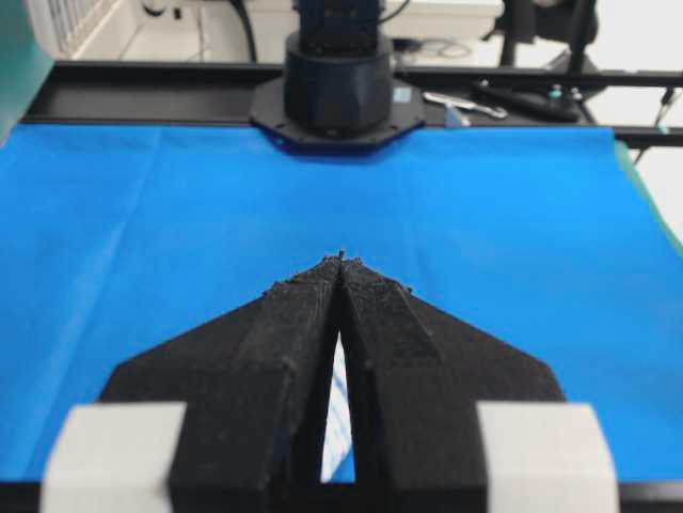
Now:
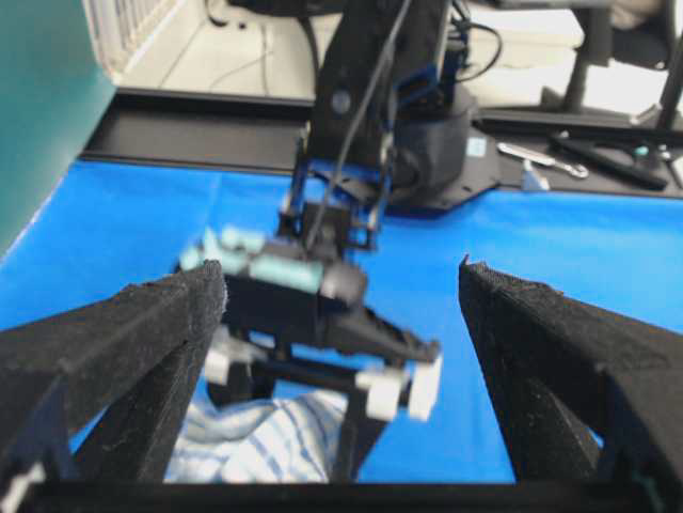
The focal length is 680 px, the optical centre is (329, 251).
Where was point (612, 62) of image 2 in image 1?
[537, 40]
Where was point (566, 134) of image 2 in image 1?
[485, 82]
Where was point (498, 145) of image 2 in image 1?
[424, 94]
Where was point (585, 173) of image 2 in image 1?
[503, 114]
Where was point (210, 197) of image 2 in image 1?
[152, 148]
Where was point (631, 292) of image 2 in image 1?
[545, 204]
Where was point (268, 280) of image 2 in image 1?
moved
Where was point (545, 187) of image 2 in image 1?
[467, 123]
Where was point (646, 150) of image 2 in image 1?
[559, 93]
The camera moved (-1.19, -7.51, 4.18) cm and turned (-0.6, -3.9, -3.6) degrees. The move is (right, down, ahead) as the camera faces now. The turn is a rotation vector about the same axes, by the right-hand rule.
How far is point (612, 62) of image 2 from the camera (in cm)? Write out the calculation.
In image 1: (537, 40)
Lens distortion: small
Without the rotation = (537, 40) rotated by (0.6, 3.9, 3.6) degrees = (603, 42)
Disparity in y = 42 - 62 = -20 px
Pixels from centre = 42 - 251 = -209 px
Depth = (focal length * move down - pixels from centre * move ahead) / disparity = (680 * (-7.51) - (-209) * 4.18) / (-20) = (-5106.8 - (-873.62)) / (-20) = -4233.18 / (-20) = 211.7 cm
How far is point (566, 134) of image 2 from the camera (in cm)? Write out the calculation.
In image 1: (485, 82)
Lens distortion: small
Without the rotation = (485, 82) rotated by (0.6, 3.9, 3.6) degrees = (546, 83)
Disparity in y = 83 - 134 = -51 px
Pixels from centre = 83 - 251 = -168 px
Depth = (focal length * move down - pixels from centre * move ahead) / disparity = (680 * (-7.51) - (-168) * 4.18) / (-51) = (-5106.8 - (-702.24)) / (-51) = -4404.56 / (-51) = 86.4 cm
